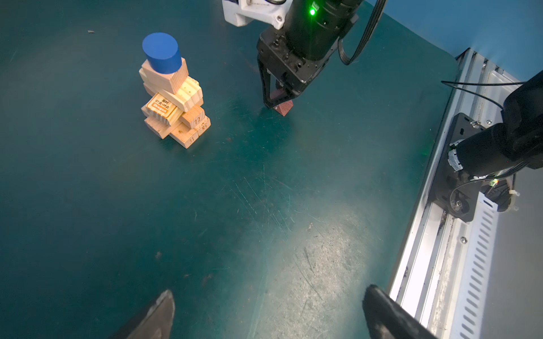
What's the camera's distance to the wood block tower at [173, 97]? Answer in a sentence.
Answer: The distance from the camera to the wood block tower at [173, 97] is 19.7 centimeters.
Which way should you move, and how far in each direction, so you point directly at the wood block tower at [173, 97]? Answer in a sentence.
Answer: For the TCP to aim directly at the wood block tower at [173, 97], the required in-plane correction is 9.5 centimeters to the left and 7.8 centimeters up.
